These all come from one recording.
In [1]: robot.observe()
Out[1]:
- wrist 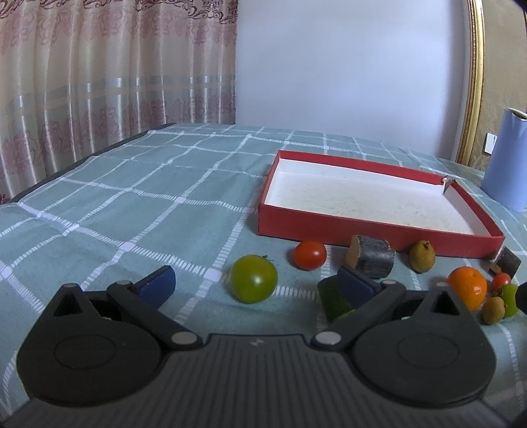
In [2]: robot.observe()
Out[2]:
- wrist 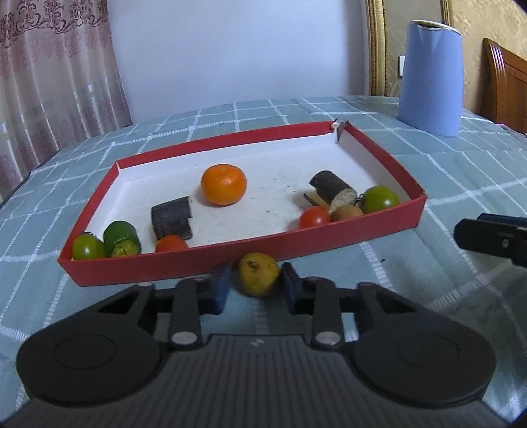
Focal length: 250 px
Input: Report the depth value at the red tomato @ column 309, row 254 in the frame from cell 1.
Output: 19.3 centimeters
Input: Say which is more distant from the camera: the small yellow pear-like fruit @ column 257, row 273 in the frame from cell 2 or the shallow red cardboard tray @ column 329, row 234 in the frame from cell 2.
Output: the shallow red cardboard tray
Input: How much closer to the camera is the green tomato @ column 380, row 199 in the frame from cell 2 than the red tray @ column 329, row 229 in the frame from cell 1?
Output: 3.7 centimeters
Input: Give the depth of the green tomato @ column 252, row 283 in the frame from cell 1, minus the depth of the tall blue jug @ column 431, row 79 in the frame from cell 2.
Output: -16.5 centimeters
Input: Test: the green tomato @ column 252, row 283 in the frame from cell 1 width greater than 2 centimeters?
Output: yes
